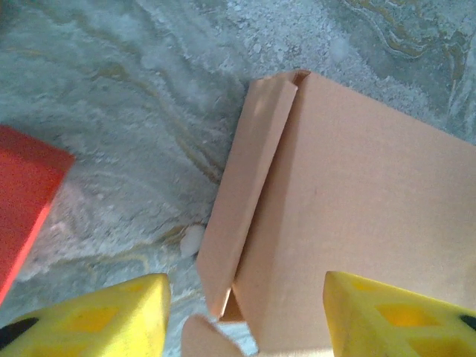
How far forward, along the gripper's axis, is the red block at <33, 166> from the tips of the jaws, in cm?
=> About 1.7 centimeters.
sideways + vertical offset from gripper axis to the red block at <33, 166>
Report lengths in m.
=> The in-plane displacement from the gripper axis to the red block at <33, 166> amounts to 0.069 meters to the left and 0.035 meters up.
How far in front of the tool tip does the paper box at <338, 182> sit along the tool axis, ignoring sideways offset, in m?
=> Estimated 0.032 meters.
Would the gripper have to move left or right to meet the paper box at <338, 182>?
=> Pretty sure it's right.
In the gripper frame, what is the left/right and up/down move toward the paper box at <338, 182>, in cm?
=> The gripper should go 3.5 centimeters to the right and 2.2 centimeters up.
